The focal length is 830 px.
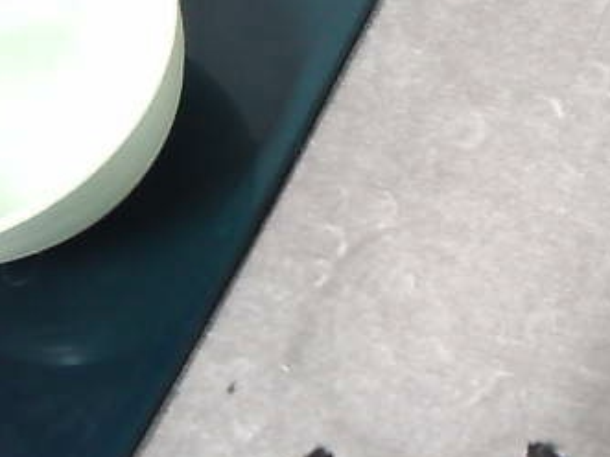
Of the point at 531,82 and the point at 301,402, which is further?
the point at 531,82

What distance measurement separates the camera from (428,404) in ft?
0.824

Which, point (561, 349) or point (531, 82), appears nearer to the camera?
point (561, 349)

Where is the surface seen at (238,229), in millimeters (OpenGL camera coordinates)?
(-21, 0, -276)

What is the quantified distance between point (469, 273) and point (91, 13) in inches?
5.89

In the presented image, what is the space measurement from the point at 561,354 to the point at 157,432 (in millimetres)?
127

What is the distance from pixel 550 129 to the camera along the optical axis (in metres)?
0.280

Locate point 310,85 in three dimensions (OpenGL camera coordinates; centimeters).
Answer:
(0.2, 4.9, -29.2)

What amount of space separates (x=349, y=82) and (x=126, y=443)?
14.1 cm

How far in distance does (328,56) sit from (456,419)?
0.435 ft

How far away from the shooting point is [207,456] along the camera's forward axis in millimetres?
256

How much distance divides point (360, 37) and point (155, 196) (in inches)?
3.60

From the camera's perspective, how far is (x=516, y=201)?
10.70 inches

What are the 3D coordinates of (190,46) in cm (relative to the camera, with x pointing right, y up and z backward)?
(-4.0, 6.4, -31.0)

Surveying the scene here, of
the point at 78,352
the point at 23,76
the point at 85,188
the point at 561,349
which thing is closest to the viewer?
the point at 85,188

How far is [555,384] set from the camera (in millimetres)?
247

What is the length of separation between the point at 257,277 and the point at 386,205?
0.159ft

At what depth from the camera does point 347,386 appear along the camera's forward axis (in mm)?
257

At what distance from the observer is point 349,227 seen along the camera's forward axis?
0.277 m

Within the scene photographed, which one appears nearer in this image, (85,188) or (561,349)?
(85,188)

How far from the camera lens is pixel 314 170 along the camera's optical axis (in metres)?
0.287

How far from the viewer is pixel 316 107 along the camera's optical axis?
29.1cm

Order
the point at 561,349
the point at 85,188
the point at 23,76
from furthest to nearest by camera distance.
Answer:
the point at 23,76 > the point at 561,349 > the point at 85,188
